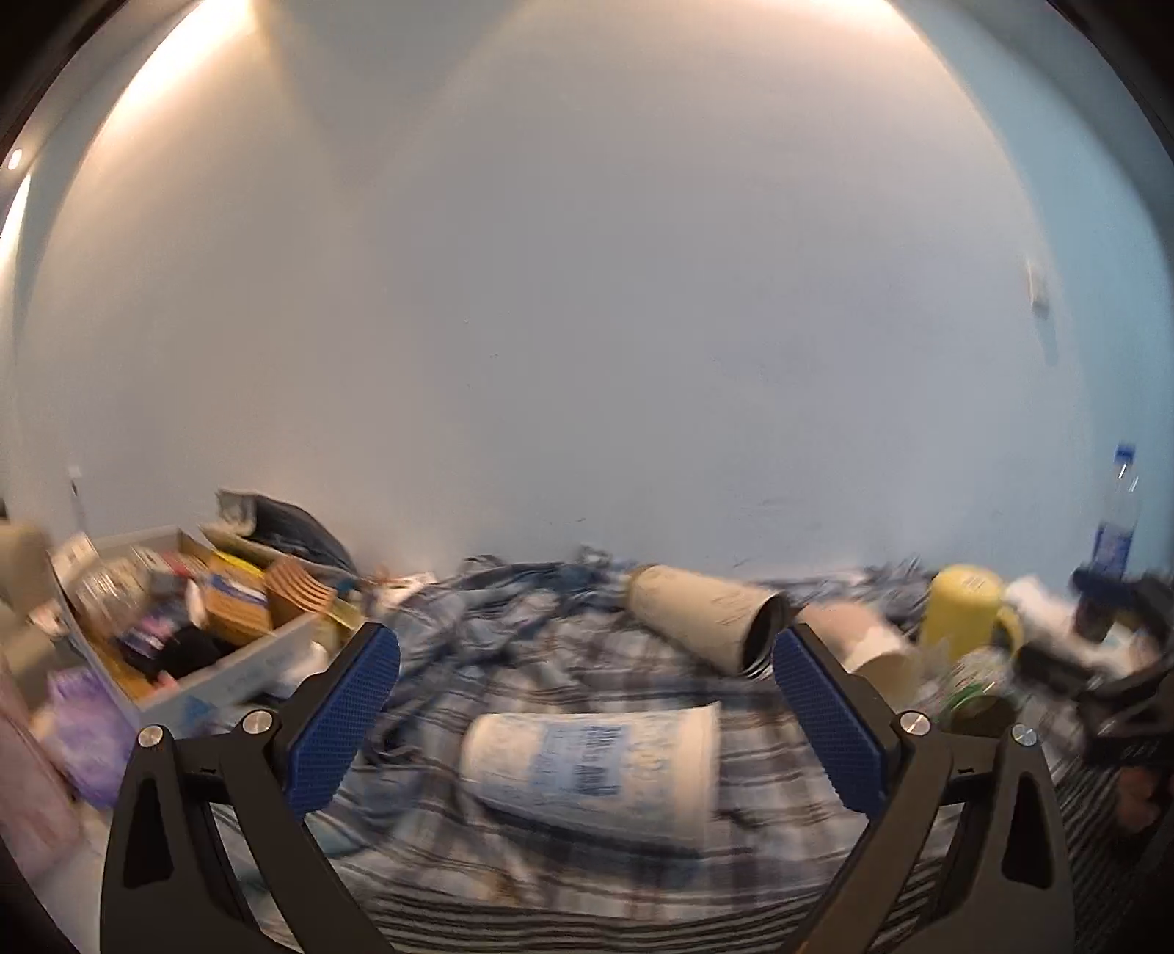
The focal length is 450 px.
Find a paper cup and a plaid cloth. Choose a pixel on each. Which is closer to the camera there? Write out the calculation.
Paper cup: at (723, 621), depth ≈ 35.3 cm
Plaid cloth: at (523, 637), depth ≈ 43.4 cm
Comparison: 35.3 < 43.4
Closer: paper cup
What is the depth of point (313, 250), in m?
0.479
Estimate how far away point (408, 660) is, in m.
0.302
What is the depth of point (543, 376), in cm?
53.1
